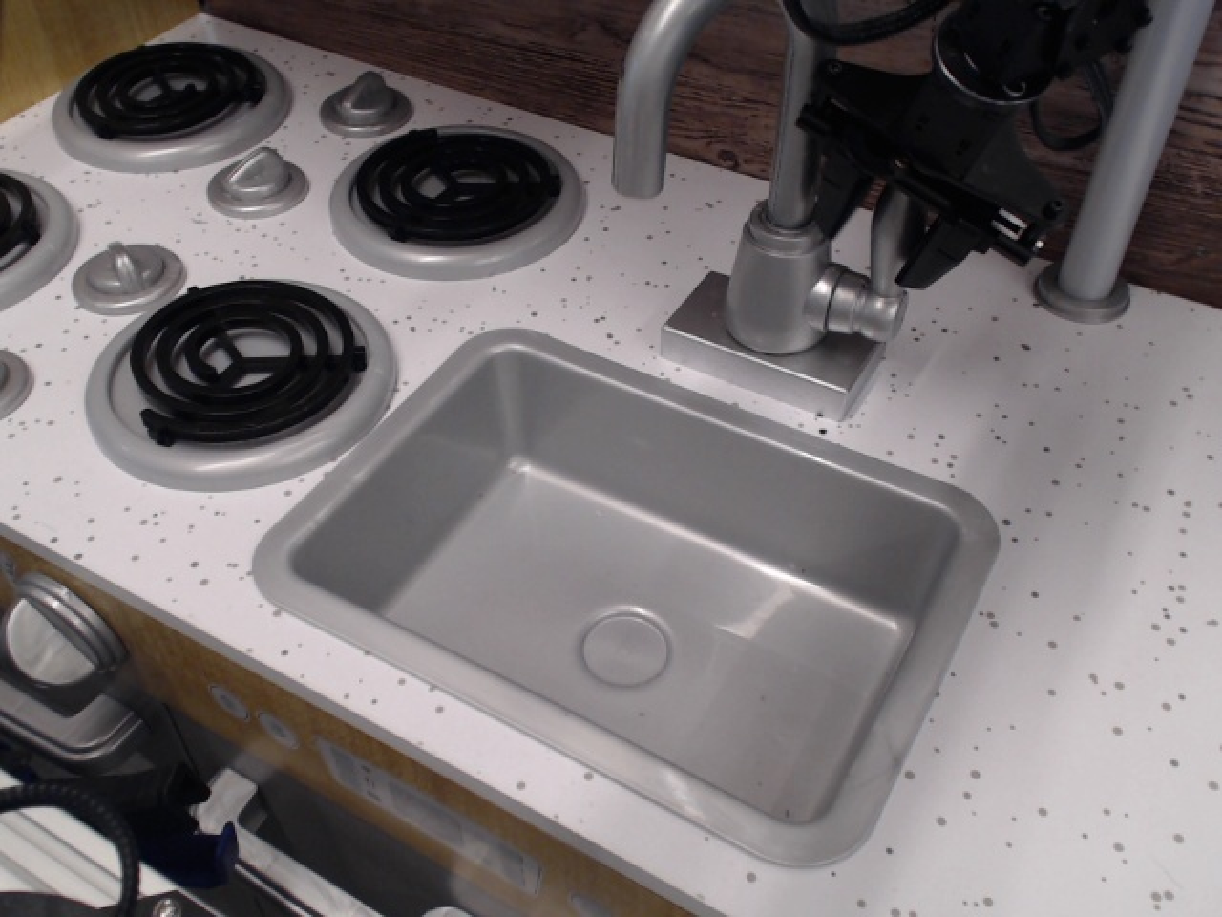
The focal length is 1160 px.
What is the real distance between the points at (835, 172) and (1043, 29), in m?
0.11
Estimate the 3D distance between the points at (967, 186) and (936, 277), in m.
0.05
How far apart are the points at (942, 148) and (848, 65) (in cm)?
4.8
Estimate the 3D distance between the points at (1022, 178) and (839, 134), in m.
0.07
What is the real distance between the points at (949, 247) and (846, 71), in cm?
7.4
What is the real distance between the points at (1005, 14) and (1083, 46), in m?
0.03
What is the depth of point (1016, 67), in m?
0.35
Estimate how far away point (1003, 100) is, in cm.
36.2
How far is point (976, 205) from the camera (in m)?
0.42
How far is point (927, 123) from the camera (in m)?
0.39
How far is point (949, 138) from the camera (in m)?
0.39
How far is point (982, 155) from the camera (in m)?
0.41
